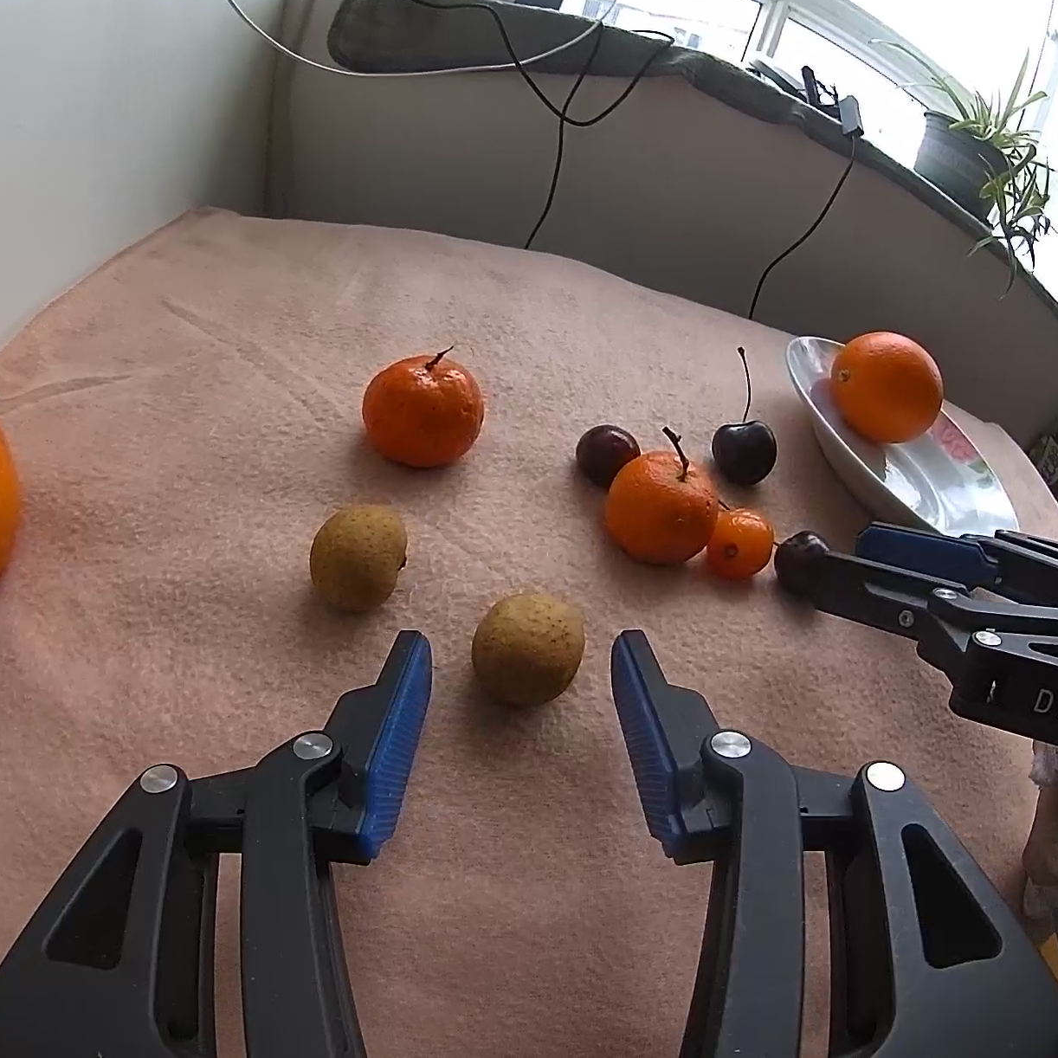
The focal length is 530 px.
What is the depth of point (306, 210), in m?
0.428
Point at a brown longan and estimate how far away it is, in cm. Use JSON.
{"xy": [527, 647], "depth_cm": 11.8}
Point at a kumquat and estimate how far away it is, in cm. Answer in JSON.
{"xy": [740, 543], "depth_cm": 16.7}
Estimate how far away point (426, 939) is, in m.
0.083
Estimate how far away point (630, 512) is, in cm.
16.1
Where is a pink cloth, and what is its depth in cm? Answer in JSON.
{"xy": [186, 349], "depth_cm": 19.4}
